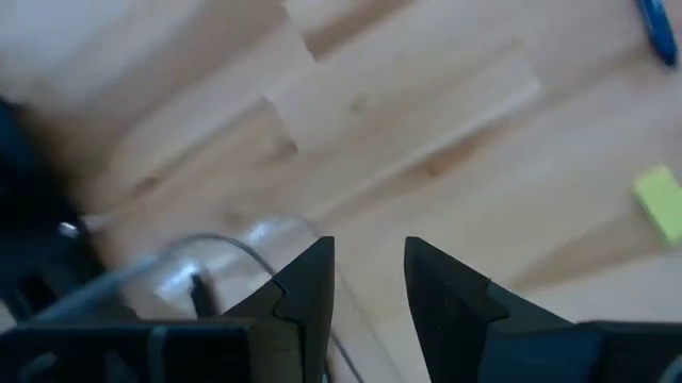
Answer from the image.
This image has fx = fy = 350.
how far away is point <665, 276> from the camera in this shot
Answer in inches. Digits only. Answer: 8.7
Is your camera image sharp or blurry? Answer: It is rather blurry, with the wooden surface and the objects on it looking soft.
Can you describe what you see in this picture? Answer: Two dark gripper fingers are open above a light wooden surface, with a small yellow-green block and the end of a blue object on the right, and a cable and dark equipment on the left.
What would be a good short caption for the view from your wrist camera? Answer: Open gripper over a wooden surface
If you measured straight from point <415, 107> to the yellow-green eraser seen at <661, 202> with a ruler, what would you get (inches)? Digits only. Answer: 6.5
